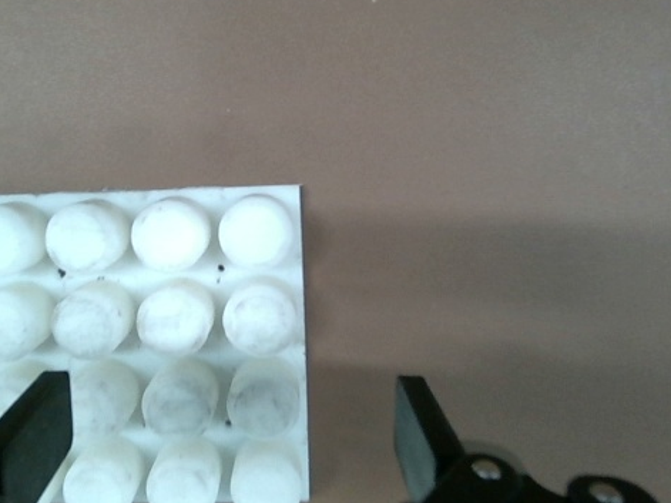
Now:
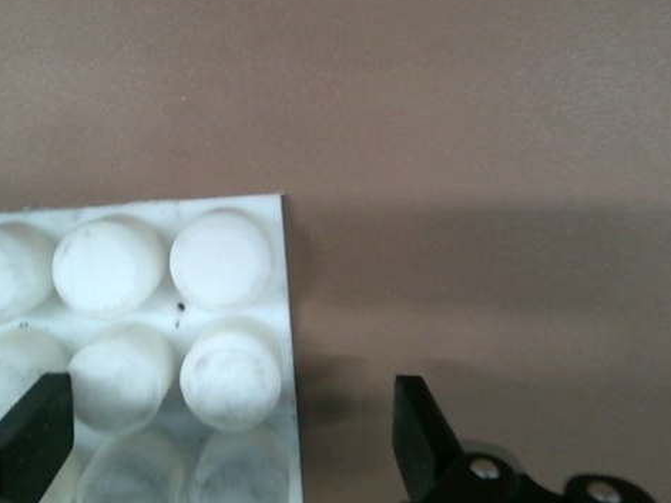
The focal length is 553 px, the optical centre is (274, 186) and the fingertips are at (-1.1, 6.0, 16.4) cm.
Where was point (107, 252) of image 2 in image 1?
[173, 223]
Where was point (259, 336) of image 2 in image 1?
[282, 289]
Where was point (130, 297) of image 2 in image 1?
[188, 257]
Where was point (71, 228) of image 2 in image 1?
[144, 205]
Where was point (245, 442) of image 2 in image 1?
[270, 365]
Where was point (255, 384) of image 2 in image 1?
[279, 322]
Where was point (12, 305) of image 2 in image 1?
[101, 259]
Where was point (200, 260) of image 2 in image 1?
[240, 230]
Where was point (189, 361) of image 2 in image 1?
[231, 304]
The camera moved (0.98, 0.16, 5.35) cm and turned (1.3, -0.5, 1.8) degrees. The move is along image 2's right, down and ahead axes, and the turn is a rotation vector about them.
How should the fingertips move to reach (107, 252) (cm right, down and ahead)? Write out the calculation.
Match in image 1: (173, 223)
Lens distortion: small
Corrected for the turn = (173, 223) rotated by (-1.3, 0.5, -1.8) degrees = (179, 239)
Parallax in x = 179 − 107 = 72 px
Pixels from centre = 179 − 274 = -95 px
Depth = (focal length × move right − pixels from centre × move ahead) ÷ parallax = (553 × 0.98 − (-95) × 5.35) ÷ 72 = (541.94 − (-508.25)) ÷ 72 = 1050.19 ÷ 72 = 14.6 cm
Right of the camera = (x − centre x) × depth ÷ focal length = (107 − 274) × 14.6 ÷ 553 = -4.4 cm
Down from the camera = (y − centre y) × depth ÷ focal length = (252 − 186) × 14.6 ÷ 553 = 1.7 cm
Offset = (right, down, depth) − fingertips = (-4.4, 1.7, 14.6) − (-1.1, 6.0, 16.4) = (-3.3, -4.3, -1.8) cm
Would closing now pinch that exact spot? no
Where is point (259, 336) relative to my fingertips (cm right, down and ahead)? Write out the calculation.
Match in image 1: (282, 289)
Lens distortion: small
Corrected for the turn = (282, 289) rotated by (-1.3, 0.5, -1.8) degrees = (290, 302)
Parallax in y = 302 − 336 = -34 px
Pixels from centre = 302 − 186 = 116 px
Depth = (focal length × move down − pixels from centre × move ahead) ÷ parallax = (553 × 0.16 − 116 × 5.35) ÷ (-34) = (88.48 − 620.6) ÷ (-34) = -532.12 ÷ (-34) = 15.7 cm
Right of the camera = (x − centre x) × depth ÷ focal length = (259 − 274) × 15.7 ÷ 553 = -0.4 cm
Down from the camera = (y − centre y) × depth ÷ focal length = (336 − 186) × 15.7 ÷ 553 = 4.3 cm
Offset = (right, down, depth) − fingertips = (-0.4, 4.3, 15.7) − (-1.1, 6.0, 16.4) = (0.7, -1.7, -0.7) cm
Would closing now pinch that exact spot? maybe
